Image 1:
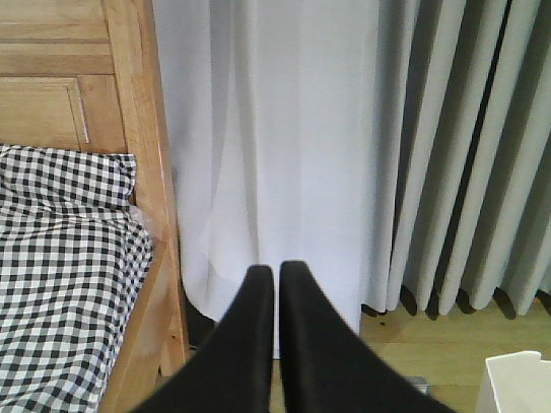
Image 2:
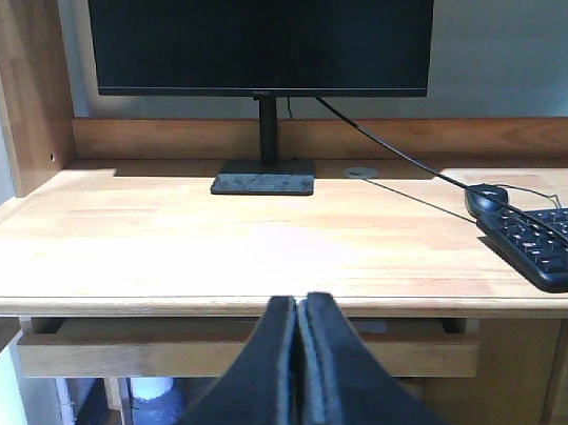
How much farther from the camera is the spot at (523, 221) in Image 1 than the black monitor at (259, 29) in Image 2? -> 47.7 centimetres.
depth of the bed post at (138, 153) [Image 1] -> 90.3 centimetres.
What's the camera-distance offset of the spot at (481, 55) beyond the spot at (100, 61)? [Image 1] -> 17.7 centimetres.
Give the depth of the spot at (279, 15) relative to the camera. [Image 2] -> 80.8 centimetres.
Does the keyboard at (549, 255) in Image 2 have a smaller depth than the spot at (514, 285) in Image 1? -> Yes.
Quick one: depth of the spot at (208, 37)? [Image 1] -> 93.1 centimetres.
